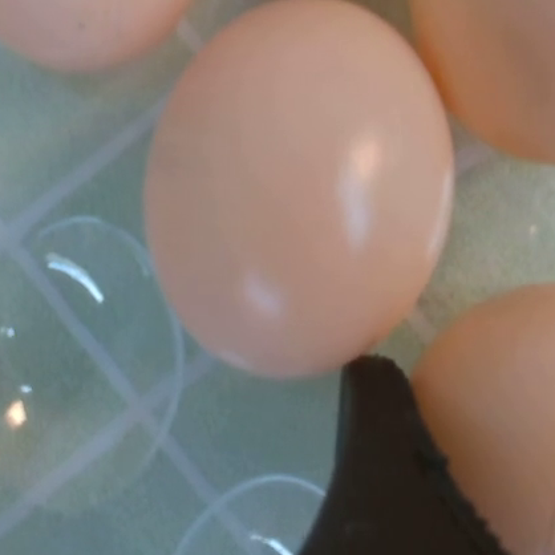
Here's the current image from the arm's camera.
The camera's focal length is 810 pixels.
Query: Let's figure out how wide the egg is. Reply in plain English.
Result: 4.3 centimeters wide.
